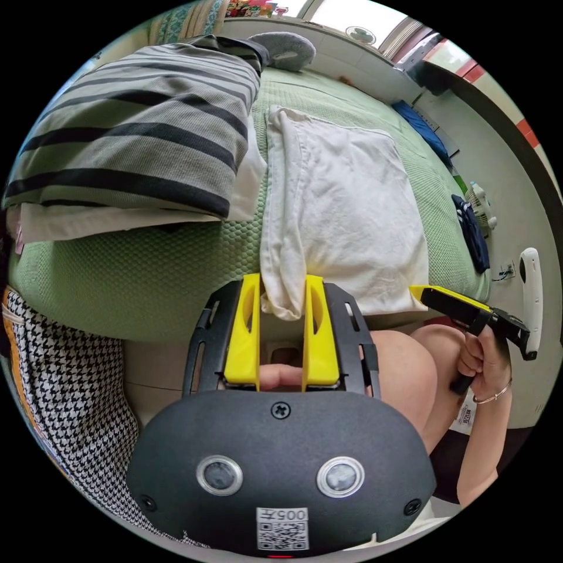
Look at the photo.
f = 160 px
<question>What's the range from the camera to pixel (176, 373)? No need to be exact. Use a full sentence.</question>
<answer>Pixel (176, 373) lies at roughly 49 centimetres from the camera.</answer>
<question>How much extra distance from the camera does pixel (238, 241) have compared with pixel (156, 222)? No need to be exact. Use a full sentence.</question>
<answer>The camera's distance to pixel (238, 241) is greater than its distance to pixel (156, 222) by 8 centimetres.</answer>
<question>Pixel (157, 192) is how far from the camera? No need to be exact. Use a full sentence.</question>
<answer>Pixel (157, 192) has a depth from the camera of 7 centimetres.</answer>
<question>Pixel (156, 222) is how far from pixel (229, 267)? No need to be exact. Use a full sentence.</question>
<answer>As the crow flies, pixel (229, 267) to pixel (156, 222) is 9 centimetres.</answer>
